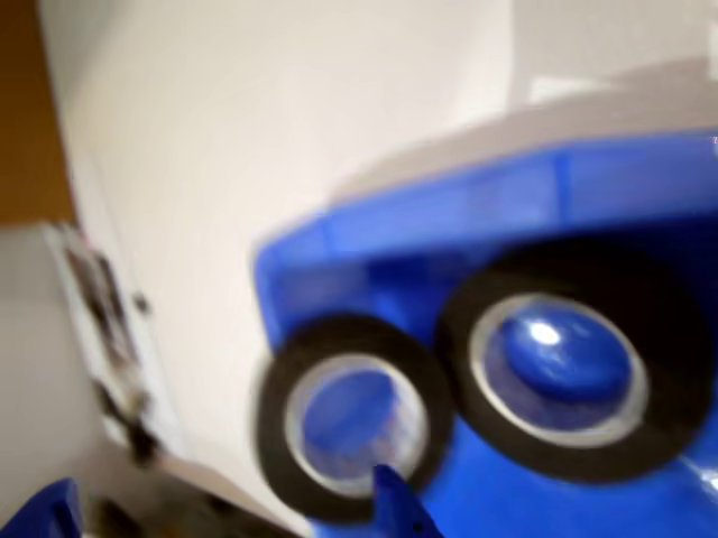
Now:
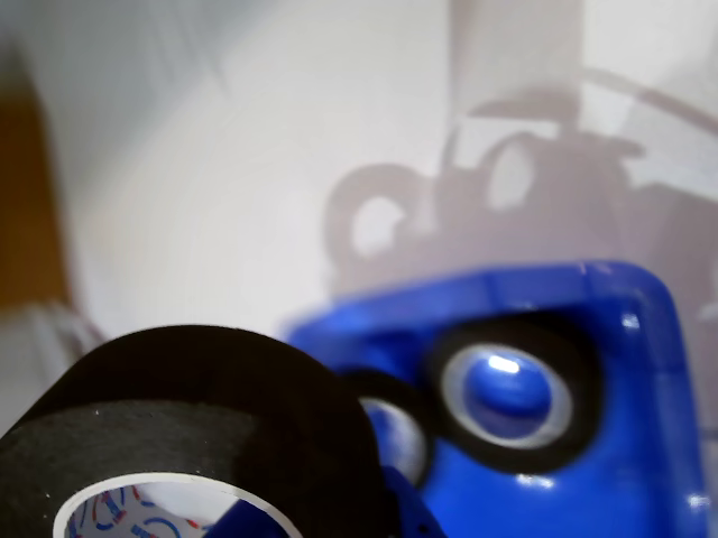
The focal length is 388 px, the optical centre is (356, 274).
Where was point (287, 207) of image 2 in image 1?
[277, 120]
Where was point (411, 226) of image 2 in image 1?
[427, 142]
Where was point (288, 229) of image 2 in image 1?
[278, 149]
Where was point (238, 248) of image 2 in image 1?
[224, 174]
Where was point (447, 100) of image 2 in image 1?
out of view
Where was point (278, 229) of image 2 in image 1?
[267, 149]
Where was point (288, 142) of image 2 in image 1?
[279, 30]
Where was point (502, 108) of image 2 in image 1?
out of view
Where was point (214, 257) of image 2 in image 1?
[201, 185]
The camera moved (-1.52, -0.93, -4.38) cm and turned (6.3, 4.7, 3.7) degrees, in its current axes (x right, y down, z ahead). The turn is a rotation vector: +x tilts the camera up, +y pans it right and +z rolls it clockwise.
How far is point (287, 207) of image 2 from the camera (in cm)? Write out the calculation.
Match in image 1: (277, 120)
Lens distortion: small
Without the rotation = (277, 120) rotated by (-6.3, -4.7, -3.7) degrees = (238, 171)
Shift in x = 238 - 287 = -49 px
Pixels from centre = 238 - 356 = -118 px
Depth = (focal length * move right - pixels from centre * move ahead) / shift = (388 * (-1.52) - (-118) * (-4.38)) / (-49) = (-589.76 - 516.84) / (-49) = -1106.6 / (-49) = 22.6 cm
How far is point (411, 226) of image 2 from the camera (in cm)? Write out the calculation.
Match in image 1: (427, 142)
Lens distortion: small
Without the rotation = (427, 142) rotated by (-6.3, -4.7, -3.7) degrees = (386, 186)
Shift in y = 186 - 226 = -40 px
Pixels from centre = 186 - 274 = -88 px
Depth = (focal length * move down - pixels from centre * move ahead) / shift = (388 * (-0.93) - (-88) * (-4.38)) / (-40) = (-360.84 - 385.44) / (-40) = -746.28 / (-40) = 18.7 cm
